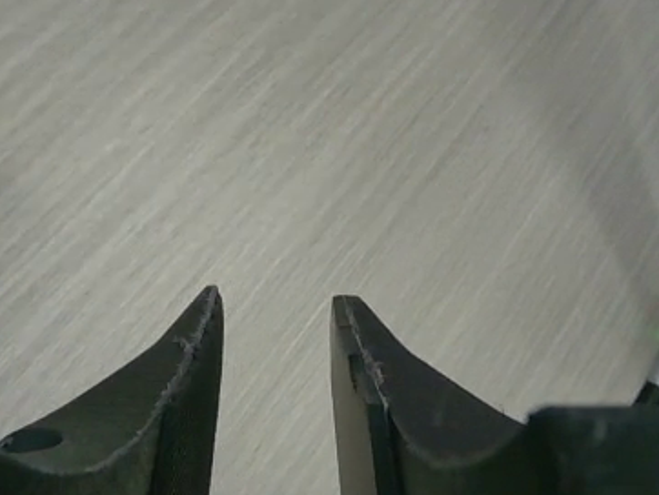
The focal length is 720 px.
[request] hey which is further back, the point at (417, 0) or the point at (523, 42)
[reply] point at (523, 42)
[request] I want to know how far the point at (135, 321) is from the camera. Give it in meters. Just the number.
[reply] 0.291
[request] Report the depth value at the point at (99, 390). Give it in meters. Just the number.
[reply] 0.093
